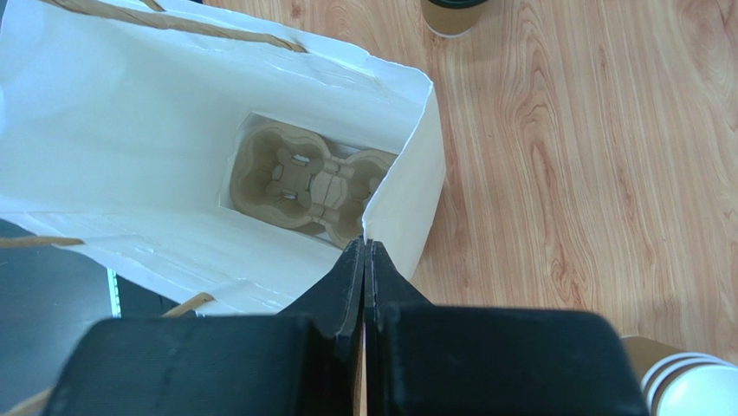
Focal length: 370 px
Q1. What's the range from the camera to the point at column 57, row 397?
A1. Approx. 3.0 cm

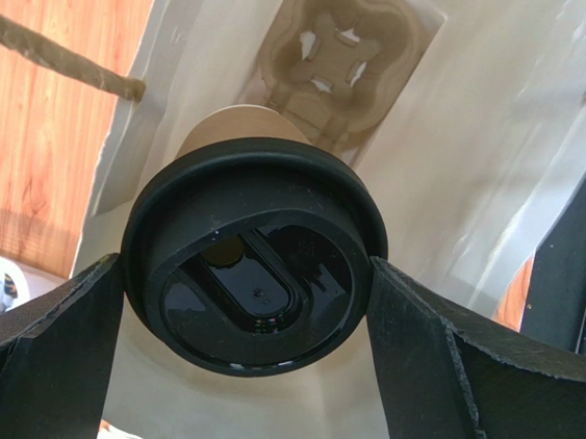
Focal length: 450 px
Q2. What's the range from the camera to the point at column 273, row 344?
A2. Approx. 14.4 cm

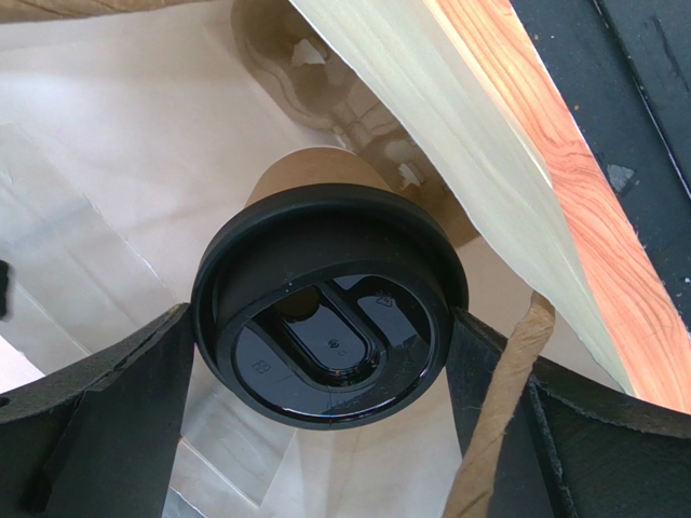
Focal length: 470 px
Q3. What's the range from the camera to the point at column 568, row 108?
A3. Approx. 30.6 cm

